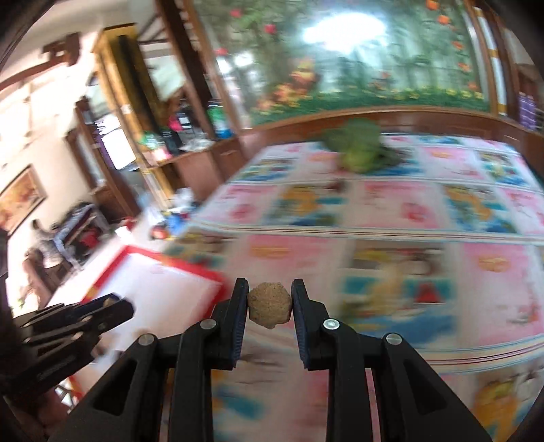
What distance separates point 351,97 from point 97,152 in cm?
361.7

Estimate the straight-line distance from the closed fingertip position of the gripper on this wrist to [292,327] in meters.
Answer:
0.081

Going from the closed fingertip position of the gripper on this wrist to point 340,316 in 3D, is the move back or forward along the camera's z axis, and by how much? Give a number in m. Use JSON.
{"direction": "forward", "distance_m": 0.048}

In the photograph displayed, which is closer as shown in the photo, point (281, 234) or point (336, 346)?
point (336, 346)

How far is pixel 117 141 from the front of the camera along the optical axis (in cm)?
365.2

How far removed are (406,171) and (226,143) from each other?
51.31 inches

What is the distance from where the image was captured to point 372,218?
0.862 feet

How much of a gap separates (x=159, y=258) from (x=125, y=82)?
2.161 meters

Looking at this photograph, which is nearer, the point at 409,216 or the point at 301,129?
the point at 409,216

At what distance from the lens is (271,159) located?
0.558m

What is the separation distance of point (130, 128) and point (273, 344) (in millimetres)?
2308

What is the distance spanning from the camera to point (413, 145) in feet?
1.221

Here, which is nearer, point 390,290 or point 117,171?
point 390,290

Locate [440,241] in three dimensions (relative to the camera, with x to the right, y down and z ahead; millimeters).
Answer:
(204, 13, 188)

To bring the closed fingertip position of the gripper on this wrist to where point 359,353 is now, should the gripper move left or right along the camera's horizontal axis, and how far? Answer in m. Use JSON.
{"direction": "right", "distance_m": 0.029}

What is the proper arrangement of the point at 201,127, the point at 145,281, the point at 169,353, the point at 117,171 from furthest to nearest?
the point at 117,171
the point at 201,127
the point at 145,281
the point at 169,353

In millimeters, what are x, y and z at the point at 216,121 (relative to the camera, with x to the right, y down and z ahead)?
(-380, -768, 1310)

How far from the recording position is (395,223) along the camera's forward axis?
0.238 metres

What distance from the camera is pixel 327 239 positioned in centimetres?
26.1

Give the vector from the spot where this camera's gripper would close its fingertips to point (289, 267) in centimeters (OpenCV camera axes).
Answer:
(2.2, 0.8, 11.8)

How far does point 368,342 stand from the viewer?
67 millimetres

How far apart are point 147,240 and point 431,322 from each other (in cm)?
267.5

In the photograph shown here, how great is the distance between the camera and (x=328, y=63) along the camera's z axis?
90.2cm

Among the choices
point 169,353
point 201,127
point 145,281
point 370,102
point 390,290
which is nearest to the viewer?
point 169,353

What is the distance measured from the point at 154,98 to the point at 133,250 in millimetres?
2093

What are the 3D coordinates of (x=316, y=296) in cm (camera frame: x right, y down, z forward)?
(4.8, 6.8, 20.4)

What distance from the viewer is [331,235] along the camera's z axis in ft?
0.869
